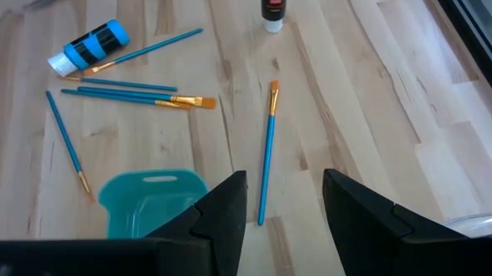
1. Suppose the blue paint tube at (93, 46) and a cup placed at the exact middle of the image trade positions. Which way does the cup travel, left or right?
Left
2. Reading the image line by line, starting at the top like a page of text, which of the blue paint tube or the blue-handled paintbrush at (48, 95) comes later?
The blue-handled paintbrush
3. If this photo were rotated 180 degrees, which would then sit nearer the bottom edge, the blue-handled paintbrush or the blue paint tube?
The blue paint tube
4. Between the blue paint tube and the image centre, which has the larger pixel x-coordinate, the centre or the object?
The centre
